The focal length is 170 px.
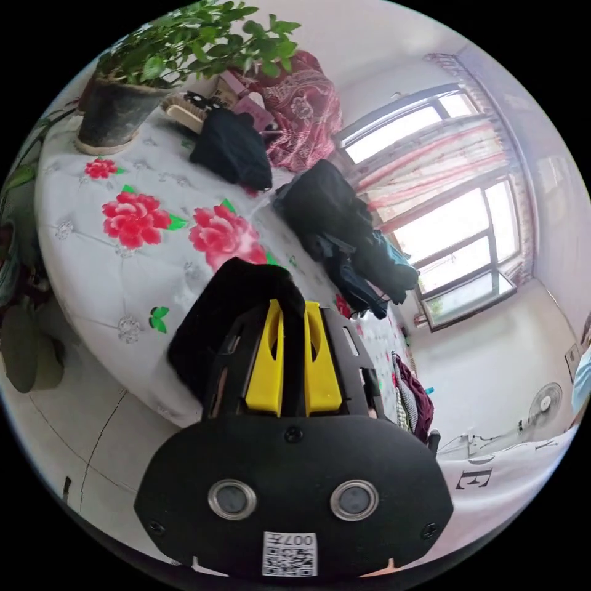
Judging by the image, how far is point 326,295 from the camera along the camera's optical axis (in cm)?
64.7

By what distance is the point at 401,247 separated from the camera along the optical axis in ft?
6.403

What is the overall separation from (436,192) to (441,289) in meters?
1.353

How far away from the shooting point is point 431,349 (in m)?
1.986

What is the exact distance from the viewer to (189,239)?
0.276 metres

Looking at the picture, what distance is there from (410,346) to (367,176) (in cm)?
236.8

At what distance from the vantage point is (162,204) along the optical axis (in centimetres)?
24.3

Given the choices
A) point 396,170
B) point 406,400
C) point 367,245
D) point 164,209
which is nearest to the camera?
point 164,209

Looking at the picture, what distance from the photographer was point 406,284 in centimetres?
63.8

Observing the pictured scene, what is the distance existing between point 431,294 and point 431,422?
5.886 feet

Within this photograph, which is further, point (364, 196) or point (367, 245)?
point (364, 196)

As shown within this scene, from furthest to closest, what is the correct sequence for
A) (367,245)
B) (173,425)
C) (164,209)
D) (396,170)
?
(396,170) → (367,245) → (164,209) → (173,425)

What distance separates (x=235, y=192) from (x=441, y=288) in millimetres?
2703

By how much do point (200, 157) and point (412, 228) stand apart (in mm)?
2257

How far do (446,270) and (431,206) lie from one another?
1042 mm

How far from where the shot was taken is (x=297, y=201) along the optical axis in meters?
0.541

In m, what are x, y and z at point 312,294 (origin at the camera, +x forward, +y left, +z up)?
(0.558, -0.049, 0.018)

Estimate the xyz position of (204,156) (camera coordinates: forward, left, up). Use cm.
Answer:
(32.9, 24.8, 38.4)

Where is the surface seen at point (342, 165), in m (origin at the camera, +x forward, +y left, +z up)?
(1.397, -0.456, 1.351)

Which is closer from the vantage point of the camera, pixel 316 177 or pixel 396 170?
pixel 316 177

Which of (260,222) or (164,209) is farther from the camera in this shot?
(260,222)

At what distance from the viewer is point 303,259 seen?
610 mm

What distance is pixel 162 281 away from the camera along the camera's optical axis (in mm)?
211
